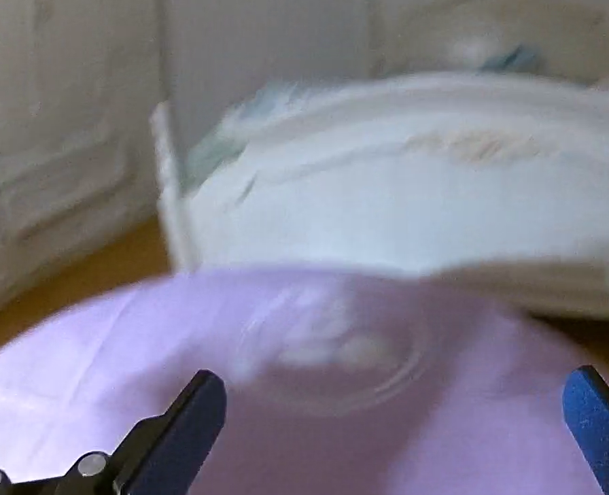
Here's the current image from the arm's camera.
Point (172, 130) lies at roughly 1.28 meters from the camera.
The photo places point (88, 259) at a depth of 2.11 meters.
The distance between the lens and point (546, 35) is 2.21 meters.
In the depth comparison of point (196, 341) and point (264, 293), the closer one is point (196, 341).
